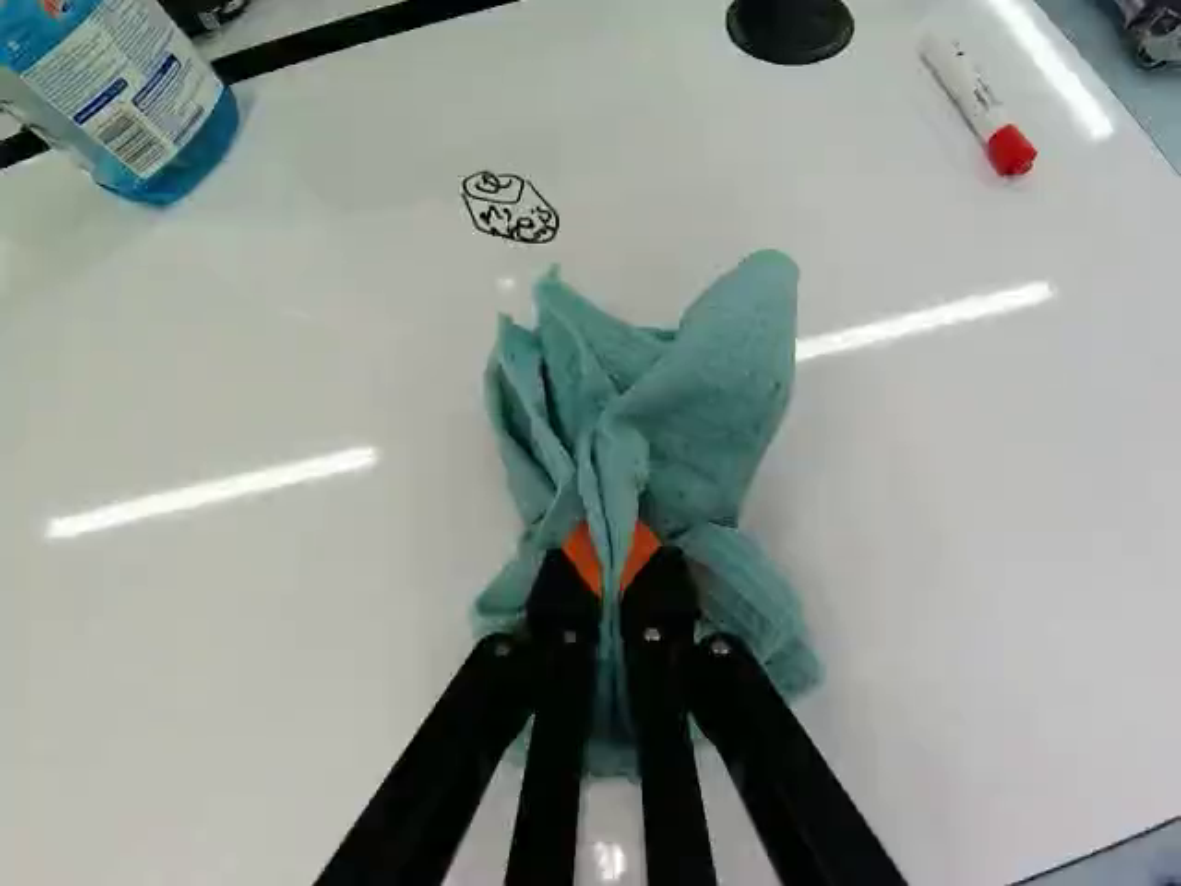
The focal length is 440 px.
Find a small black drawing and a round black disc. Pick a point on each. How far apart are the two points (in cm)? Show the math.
Small black drawing: pixel (512, 209), depth ≈ 28.0 cm
Round black disc: pixel (790, 28), depth ≈ 30.4 cm
Difference in the image plane ≈ 24.2 cm
Depth difference = 30.4 − 28.0 = 2.4 cm
Straight-line distance = √(difference in the image plane² + depth difference²) = √(24.2² + 2.4²) = 24.3 cm
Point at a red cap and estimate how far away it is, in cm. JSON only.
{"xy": [1010, 152], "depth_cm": 25.2}
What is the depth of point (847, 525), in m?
0.22
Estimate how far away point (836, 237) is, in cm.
25.9
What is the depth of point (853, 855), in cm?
7.7
